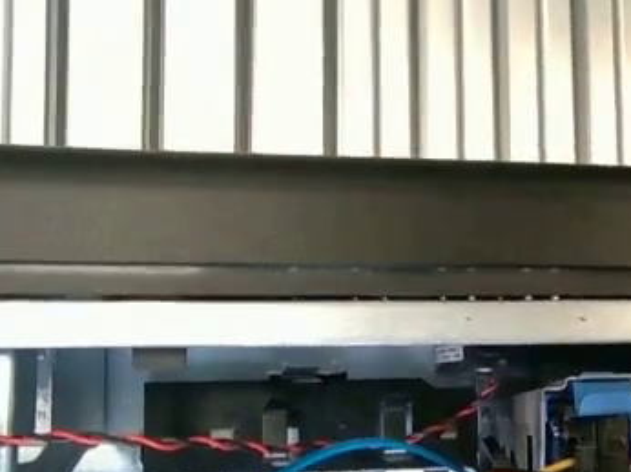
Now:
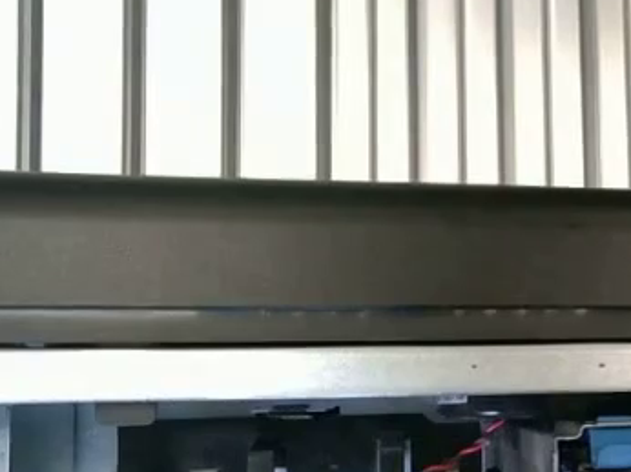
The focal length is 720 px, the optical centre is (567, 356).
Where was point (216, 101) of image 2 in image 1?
[229, 99]
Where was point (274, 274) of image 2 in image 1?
[291, 236]
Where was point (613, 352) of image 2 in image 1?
[593, 308]
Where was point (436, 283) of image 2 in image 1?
[435, 245]
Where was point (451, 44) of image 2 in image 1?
[450, 46]
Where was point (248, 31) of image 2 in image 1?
[260, 34]
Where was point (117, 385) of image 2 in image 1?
[153, 333]
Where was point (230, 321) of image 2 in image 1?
[252, 277]
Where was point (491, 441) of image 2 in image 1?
[487, 411]
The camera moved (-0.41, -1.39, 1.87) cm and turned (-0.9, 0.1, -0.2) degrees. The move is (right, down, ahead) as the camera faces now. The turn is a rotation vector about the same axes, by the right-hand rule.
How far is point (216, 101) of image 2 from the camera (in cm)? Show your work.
Same point in image 1: (229, 99)
Lens distortion: small
Corrected for the turn = (229, 99) rotated by (0.9, -0.1, 0.2) degrees = (226, 85)
Parallax in y = 85 - 101 = -16 px
Pixels from centre = 85 - 356 = -271 px
Depth = (focal length * move down - pixels from centre * move ahead) / parallax = (720 * (-1.39) - (-271) * 1.87) / (-16) = (-1000.8 - (-506.77)) / (-16) = -494.03 / (-16) = 30.9 cm
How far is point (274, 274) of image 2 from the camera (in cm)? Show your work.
Same point in image 1: (291, 236)
Lens distortion: small
Corrected for the turn = (291, 236) rotated by (0.9, -0.1, 0.2) degrees = (289, 223)
Parallax in y = 223 - 274 = -51 px
Pixels from centre = 223 - 356 = -133 px
Depth = (focal length * move down - pixels from centre * move ahead) / parallax = (720 * (-1.39) - (-133) * 1.87) / (-51) = (-1000.8 - (-248.71)) / (-51) = -752.09 / (-51) = 14.7 cm
